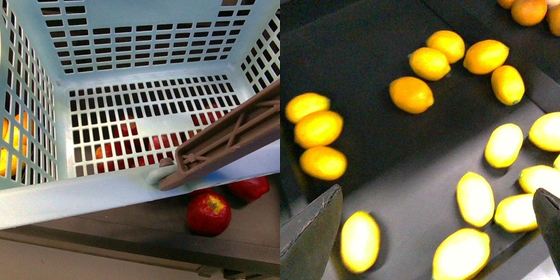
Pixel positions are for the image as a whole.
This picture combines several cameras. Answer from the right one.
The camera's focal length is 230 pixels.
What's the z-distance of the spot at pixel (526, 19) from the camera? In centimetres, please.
54.4 centimetres
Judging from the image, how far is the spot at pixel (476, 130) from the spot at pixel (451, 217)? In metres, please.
0.177 metres
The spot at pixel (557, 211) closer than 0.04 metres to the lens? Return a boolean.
false
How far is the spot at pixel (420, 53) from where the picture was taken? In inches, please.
19.4 inches
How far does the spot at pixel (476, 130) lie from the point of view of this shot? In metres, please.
0.457 metres
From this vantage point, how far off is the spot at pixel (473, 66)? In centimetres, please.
49.1 centimetres
